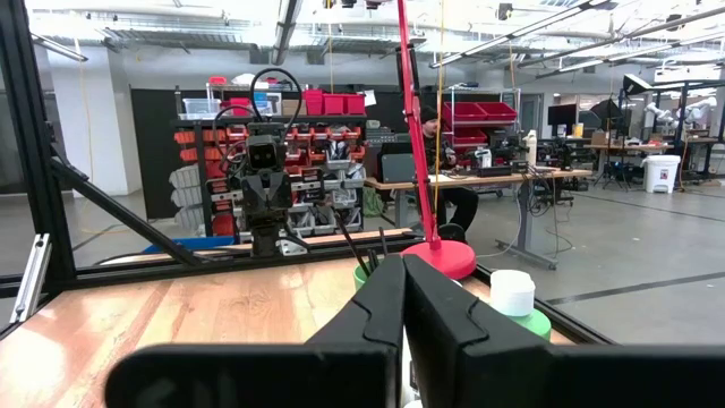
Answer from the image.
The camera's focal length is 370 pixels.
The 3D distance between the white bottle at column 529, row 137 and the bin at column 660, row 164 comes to 3.34 m.
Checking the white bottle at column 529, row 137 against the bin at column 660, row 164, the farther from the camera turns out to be the bin.
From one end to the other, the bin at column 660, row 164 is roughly 0.48 m.
